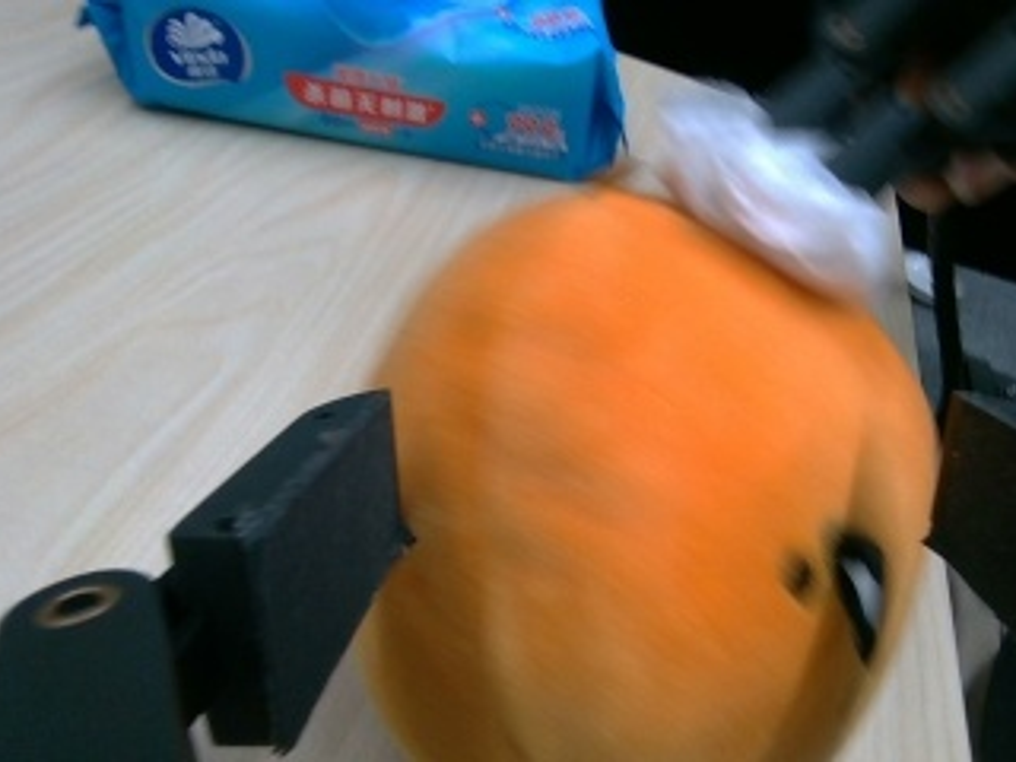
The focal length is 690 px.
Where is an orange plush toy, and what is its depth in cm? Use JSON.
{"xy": [668, 436], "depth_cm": 11.2}
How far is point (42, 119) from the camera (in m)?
0.259
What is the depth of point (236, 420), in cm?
19.1
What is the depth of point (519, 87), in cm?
28.0
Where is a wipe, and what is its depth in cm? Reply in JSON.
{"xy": [458, 80], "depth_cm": 27.5}
